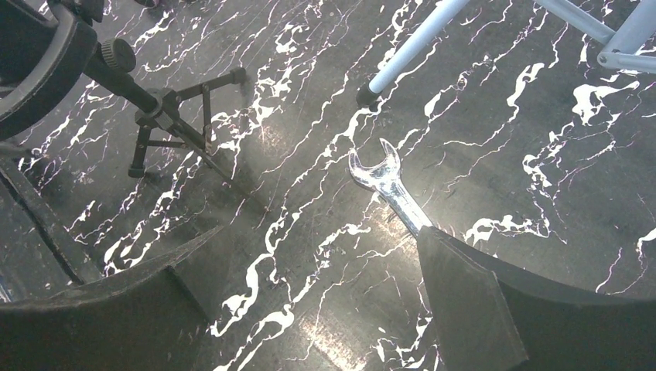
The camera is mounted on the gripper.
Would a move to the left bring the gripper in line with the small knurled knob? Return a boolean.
true

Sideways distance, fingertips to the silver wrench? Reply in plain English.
Best guess: 0.050 m right.

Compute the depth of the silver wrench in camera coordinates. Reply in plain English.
It's roughly 0.306 m from the lens.

